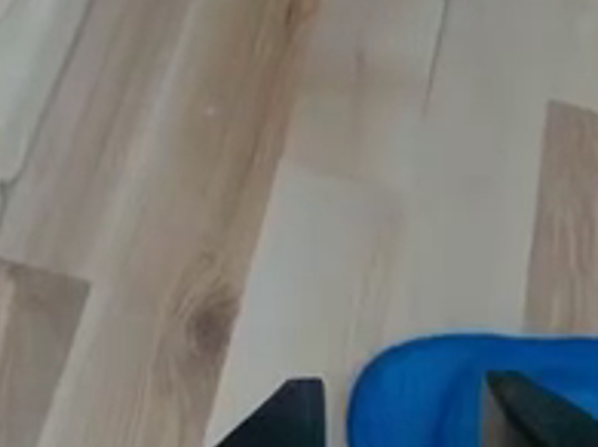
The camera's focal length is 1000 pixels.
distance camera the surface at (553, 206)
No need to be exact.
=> Approximately 13 in.
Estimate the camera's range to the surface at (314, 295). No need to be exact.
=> Approximately 12 in.
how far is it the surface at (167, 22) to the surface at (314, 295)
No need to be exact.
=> Approximately 4 in.
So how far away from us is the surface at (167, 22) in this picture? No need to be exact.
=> Approximately 14 in.
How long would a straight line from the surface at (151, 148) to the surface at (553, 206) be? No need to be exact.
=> Approximately 5 in.
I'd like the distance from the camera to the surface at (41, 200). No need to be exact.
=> Approximately 12 in.
